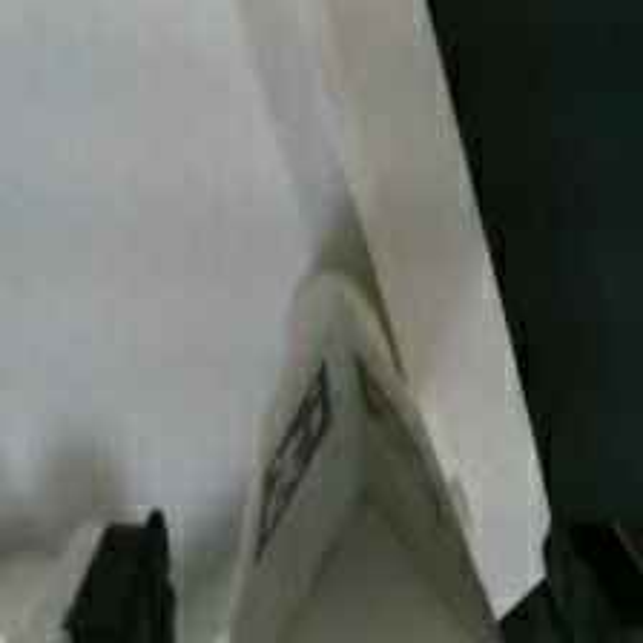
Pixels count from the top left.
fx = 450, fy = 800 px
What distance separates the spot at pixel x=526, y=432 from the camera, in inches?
5.0
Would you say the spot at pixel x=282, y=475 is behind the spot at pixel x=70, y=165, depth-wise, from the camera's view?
no
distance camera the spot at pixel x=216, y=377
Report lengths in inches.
5.8
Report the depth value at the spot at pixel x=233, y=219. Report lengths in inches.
5.5
